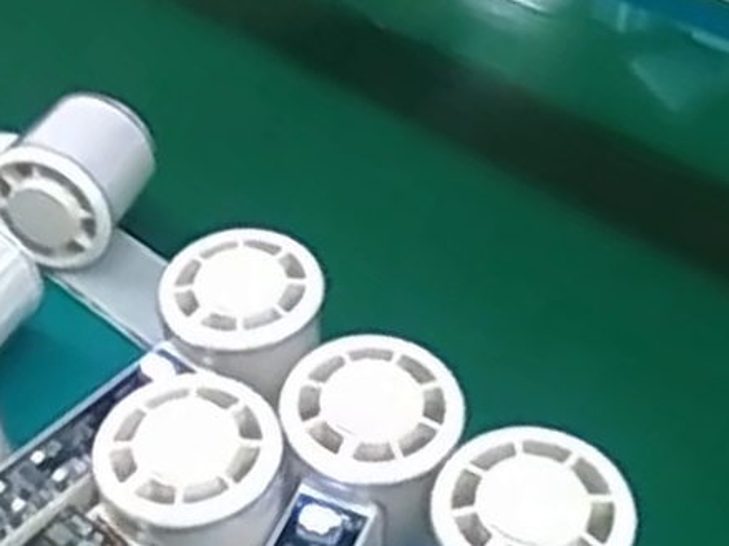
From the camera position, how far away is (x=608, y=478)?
15.19 inches

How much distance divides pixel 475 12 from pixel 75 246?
1.828 ft

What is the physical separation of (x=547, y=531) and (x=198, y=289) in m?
0.15

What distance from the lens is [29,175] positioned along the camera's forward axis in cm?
52.6

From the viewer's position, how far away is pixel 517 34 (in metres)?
1.00

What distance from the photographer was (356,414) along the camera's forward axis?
0.41m

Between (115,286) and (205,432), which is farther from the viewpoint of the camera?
(115,286)

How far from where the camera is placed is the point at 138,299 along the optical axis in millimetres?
540

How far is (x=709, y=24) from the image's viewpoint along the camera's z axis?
0.81 metres

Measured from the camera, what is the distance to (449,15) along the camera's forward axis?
41.40 inches

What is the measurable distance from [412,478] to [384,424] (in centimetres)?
2.0

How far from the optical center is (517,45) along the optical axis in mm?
1004

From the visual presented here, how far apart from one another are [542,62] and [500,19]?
0.05 meters

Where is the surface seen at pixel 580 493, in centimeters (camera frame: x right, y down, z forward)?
(6.2, 6.4, 38.5)

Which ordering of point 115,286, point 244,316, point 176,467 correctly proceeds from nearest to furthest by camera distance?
point 176,467, point 244,316, point 115,286

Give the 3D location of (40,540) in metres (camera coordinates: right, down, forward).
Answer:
(-0.095, 0.078, 0.379)

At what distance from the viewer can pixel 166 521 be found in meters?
0.38

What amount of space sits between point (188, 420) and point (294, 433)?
0.03 meters

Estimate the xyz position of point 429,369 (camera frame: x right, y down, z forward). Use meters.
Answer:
(0.021, 0.031, 0.421)

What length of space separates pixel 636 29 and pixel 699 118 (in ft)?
0.29

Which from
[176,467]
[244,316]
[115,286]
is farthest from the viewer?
[115,286]

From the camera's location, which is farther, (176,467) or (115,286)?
(115,286)
